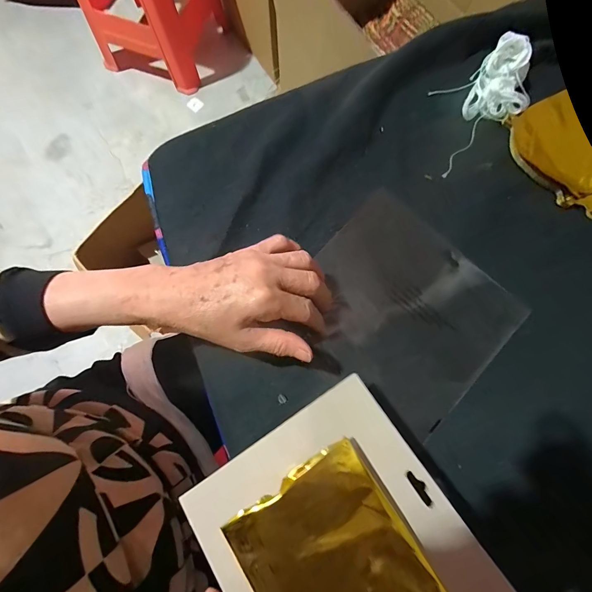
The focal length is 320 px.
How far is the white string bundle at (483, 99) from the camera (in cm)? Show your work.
Edges: (527, 36), (442, 178)
Actual span ~ 18.2 cm
Span in the image = sqrt((527 - 442)**2 + (178 - 36)**2) = 165 px
Depth = focal length * actual span / span in the image = 320 * 18.2 / 165 = 35.3 cm
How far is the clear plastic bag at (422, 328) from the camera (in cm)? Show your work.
Edges: (320, 250), (477, 380)
Actual span ~ 20.6 cm
Span in the image = sqrt((477 - 320)**2 + (380 - 250)**2) = 204 px
Depth = focal length * actual span / span in the image = 320 * 20.6 / 204 = 32.3 cm
